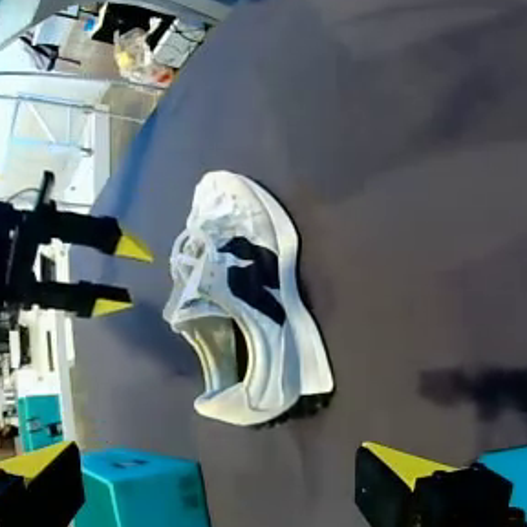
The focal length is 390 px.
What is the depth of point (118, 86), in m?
3.095
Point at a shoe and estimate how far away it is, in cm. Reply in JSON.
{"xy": [236, 308], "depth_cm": 33.2}
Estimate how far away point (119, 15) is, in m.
1.996
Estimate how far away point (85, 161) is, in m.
3.263
